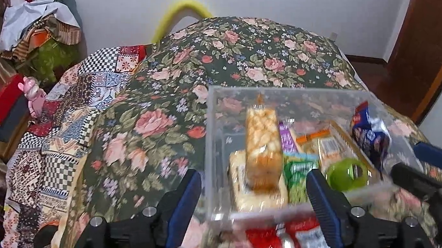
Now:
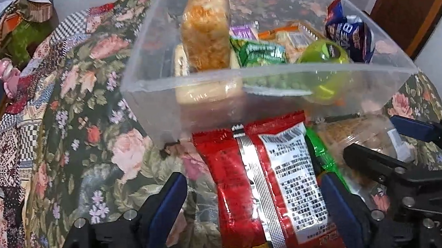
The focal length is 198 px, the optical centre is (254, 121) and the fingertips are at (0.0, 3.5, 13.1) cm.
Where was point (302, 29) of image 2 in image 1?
[333, 131]
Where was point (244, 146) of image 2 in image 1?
[285, 242]
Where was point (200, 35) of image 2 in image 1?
[262, 173]
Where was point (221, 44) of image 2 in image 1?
[276, 176]
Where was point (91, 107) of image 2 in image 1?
[146, 189]
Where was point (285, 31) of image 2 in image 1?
[319, 138]
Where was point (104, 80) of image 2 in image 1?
[156, 164]
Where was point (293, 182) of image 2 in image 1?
out of view
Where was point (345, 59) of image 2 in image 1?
[365, 177]
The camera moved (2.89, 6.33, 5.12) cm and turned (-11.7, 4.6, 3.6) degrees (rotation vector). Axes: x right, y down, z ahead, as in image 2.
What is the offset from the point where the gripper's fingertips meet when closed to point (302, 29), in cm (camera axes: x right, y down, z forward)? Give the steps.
In image 1: (333, 131)
Lens distortion: too large to triangulate
Depth ≈ 21.0 cm
Right of the camera ≈ 5.6 cm
Down from the camera ≈ -10.9 cm
Offset = (right, down, depth) - fingertips = (5.6, -10.9, 21.0) - (0.0, 3.5, 13.1) = (5.6, -14.4, 7.9) cm
Between the fingers? no
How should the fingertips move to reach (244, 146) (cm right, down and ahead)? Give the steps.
In image 1: (285, 242)
Lens distortion: too large to triangulate
Depth ≈ 12.9 cm
Right of the camera = (x - centre x) · depth / focal length = (244 - 254) · 12.9 / 198 = -0.7 cm
Down from the camera = (y - centre y) · depth / focal length = (146 - 121) · 12.9 / 198 = 1.6 cm
Offset = (right, down, depth) - fingertips = (-0.7, 1.6, 12.9) - (0.0, 3.5, 13.1) = (-0.7, -1.9, -0.2) cm
Between the fingers? no
